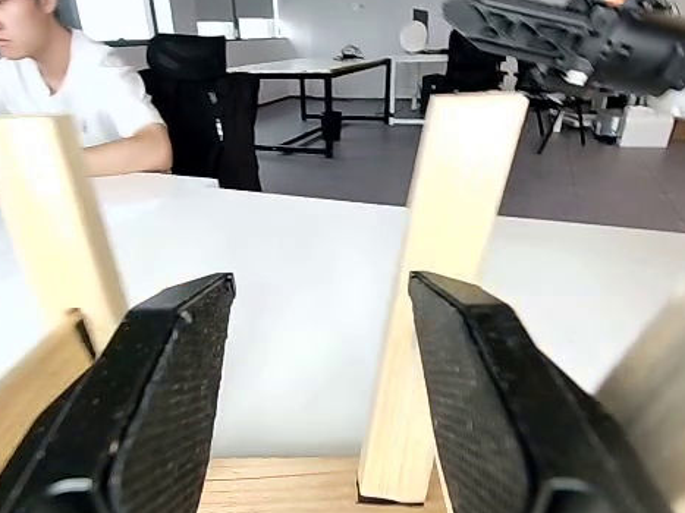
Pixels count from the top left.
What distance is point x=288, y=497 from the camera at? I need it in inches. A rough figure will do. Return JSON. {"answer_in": 10}
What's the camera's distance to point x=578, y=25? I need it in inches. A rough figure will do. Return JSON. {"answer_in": 10}
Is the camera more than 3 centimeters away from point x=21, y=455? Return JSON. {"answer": true}
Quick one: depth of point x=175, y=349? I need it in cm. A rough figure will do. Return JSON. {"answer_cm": 6}
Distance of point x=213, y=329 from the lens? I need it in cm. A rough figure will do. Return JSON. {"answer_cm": 8}
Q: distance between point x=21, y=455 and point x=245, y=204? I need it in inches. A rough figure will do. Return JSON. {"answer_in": 27}
